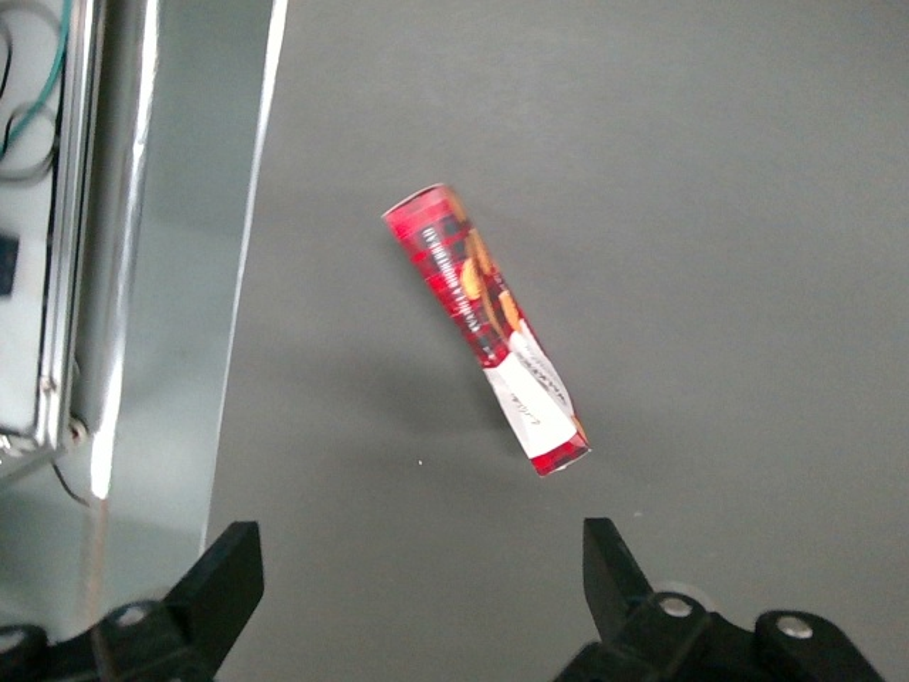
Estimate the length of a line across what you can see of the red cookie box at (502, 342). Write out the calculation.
Actual span ≈ 21.3 cm
Edges: (413, 195), (574, 461)
Apparent span = sqrt((574 - 413)^2 + (461 - 195)^2) = 311 px
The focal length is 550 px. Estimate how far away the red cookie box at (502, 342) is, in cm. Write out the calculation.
Depth = focal length * actual span / apparent span = 550 * 21.3 / 311 = 37.7 cm
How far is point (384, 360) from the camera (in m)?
0.484
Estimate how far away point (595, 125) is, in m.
0.434
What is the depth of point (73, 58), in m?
1.056
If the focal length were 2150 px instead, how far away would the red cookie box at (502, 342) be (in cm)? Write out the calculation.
Depth = focal length * actual span / apparent span = 2150 * 21.3 / 311 = 147.3 cm
